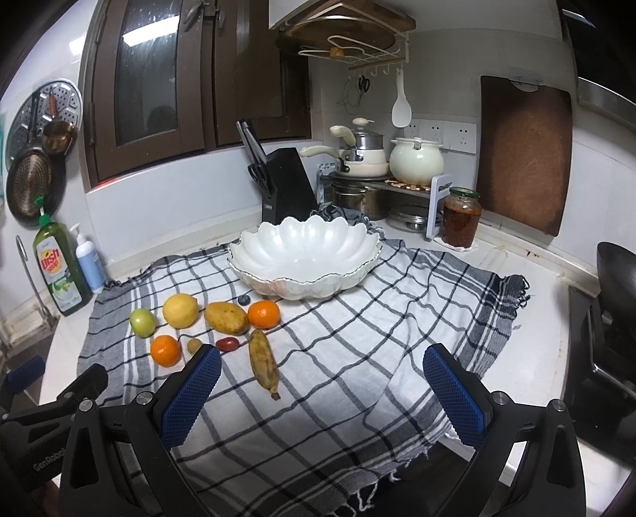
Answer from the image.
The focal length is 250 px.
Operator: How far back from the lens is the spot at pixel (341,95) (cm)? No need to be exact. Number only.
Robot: 72
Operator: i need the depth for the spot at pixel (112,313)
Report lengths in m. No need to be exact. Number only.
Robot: 0.37
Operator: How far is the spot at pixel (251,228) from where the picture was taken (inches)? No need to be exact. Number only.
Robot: 29
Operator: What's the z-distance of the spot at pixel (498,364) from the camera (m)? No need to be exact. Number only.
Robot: 0.25
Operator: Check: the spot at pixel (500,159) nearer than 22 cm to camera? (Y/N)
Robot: N
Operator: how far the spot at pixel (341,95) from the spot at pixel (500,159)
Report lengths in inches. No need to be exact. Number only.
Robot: 23
